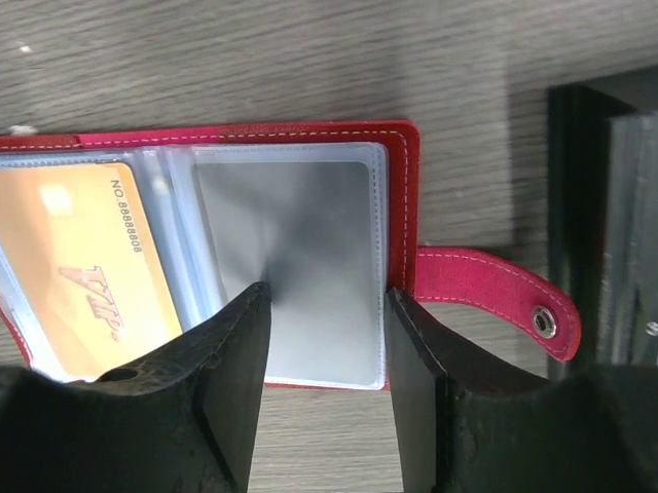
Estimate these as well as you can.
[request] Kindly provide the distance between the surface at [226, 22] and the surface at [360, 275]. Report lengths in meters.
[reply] 0.082 meters.
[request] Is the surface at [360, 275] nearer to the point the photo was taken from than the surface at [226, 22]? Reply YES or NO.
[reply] NO.
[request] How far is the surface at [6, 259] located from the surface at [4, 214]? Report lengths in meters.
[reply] 0.019 meters.
